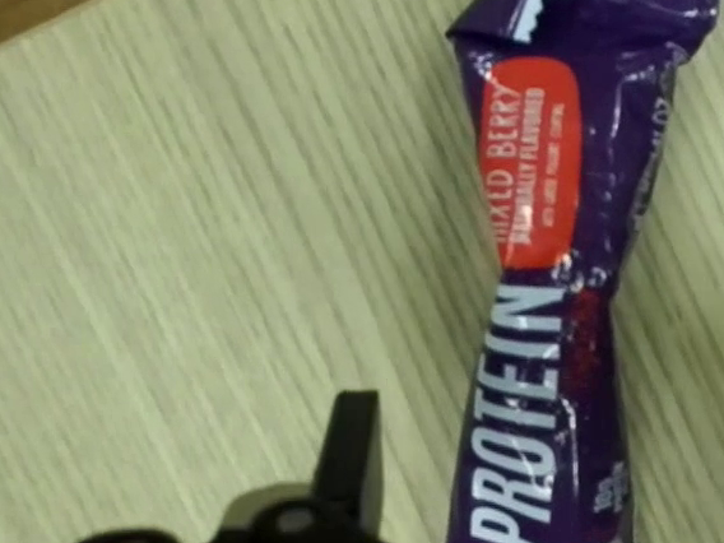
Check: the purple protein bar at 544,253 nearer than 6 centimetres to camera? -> No
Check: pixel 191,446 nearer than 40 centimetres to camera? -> Yes
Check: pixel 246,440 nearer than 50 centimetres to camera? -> Yes
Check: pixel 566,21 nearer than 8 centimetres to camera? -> No
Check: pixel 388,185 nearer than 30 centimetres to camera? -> Yes
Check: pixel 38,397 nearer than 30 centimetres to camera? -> Yes
